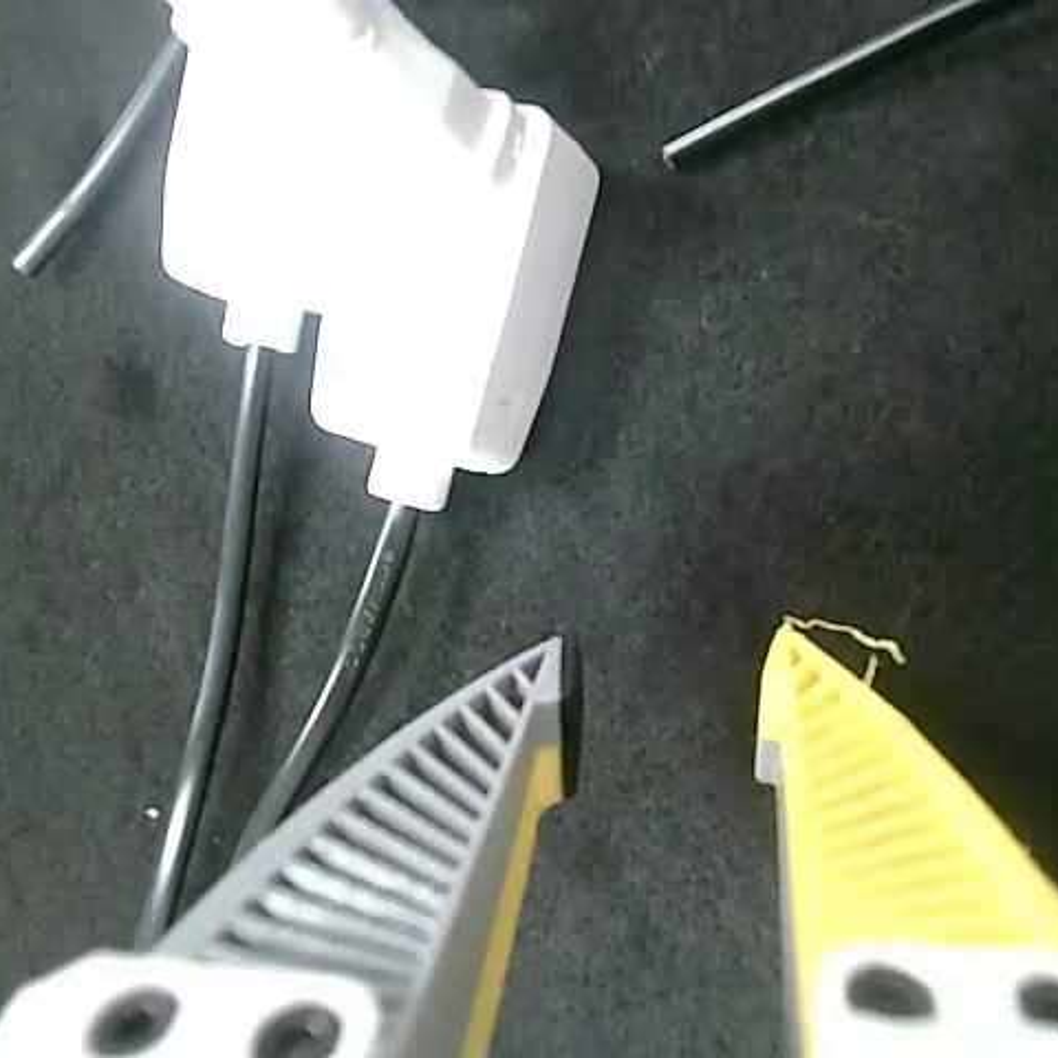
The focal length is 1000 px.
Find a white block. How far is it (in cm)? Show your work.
Pixel: (384, 221)
Opposite edges: (161, 246), (579, 262)
Apparent size = √((579 − 161)² + (262 − 246)²) = 418 px
Real size ≈ 6.2 cm
Depth = focal length × real size ÷ apparent size = 1000 × 6.2 ÷ 418 = 14.8 cm
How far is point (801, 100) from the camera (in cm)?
14.0
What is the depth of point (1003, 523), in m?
0.13
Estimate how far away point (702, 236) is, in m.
0.14
